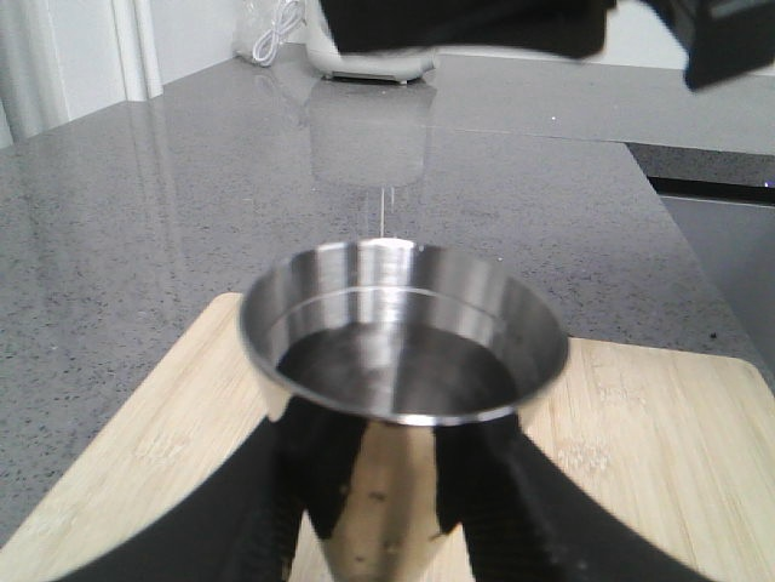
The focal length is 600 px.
* **delta to the jigger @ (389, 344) (gripper frame):** Right 0.0 inches, up 0.8 inches, back 0.1 inches
